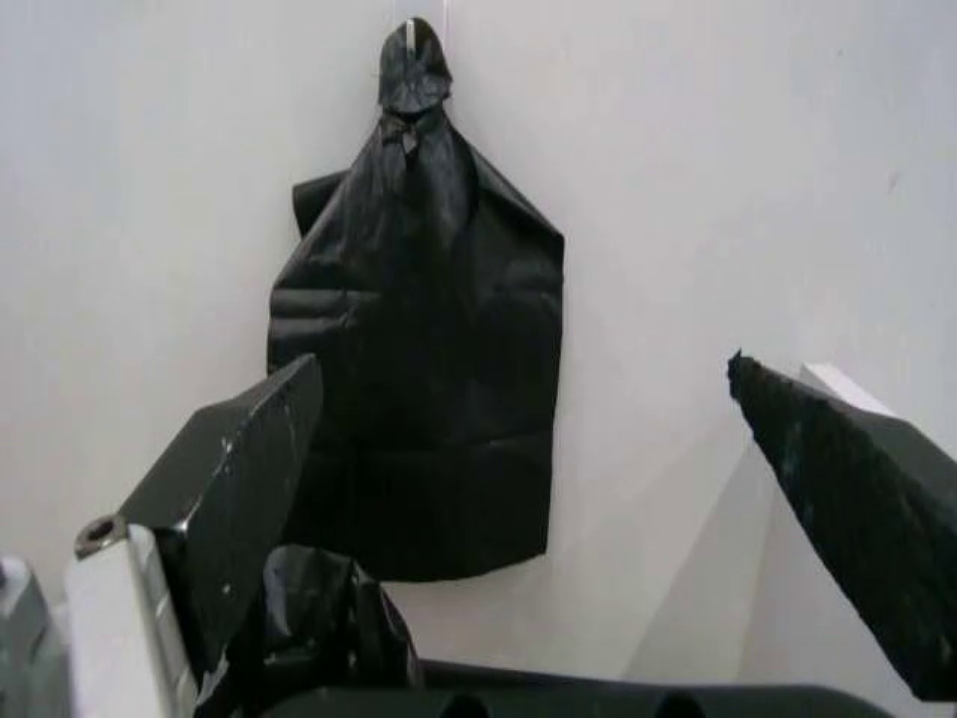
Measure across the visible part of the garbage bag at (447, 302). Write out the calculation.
Actual size ≈ 29.4 cm
Edge pixels: (273, 290), (560, 311)
Size in the image = √((560 − 273)² + (311 − 290)²) = 288 px
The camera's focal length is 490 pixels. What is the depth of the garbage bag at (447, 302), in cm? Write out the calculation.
Depth = focal length × actual size ÷ size in the image = 490 × 29.4 ÷ 288 = 50.0 cm
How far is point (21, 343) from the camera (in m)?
0.590
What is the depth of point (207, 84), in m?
0.489
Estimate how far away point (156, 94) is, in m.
0.496
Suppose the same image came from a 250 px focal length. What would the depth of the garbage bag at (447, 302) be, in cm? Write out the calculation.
Depth = focal length × actual size ÷ size in the image = 250 × 29.4 ÷ 288 = 25.5 cm
